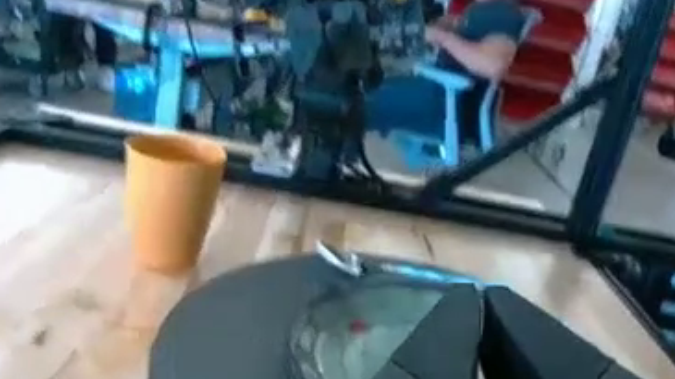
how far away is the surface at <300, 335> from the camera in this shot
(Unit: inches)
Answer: Around 17.8 inches
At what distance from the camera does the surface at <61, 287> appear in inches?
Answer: Around 19.4 inches
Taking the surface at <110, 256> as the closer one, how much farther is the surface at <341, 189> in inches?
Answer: Around 9.1 inches
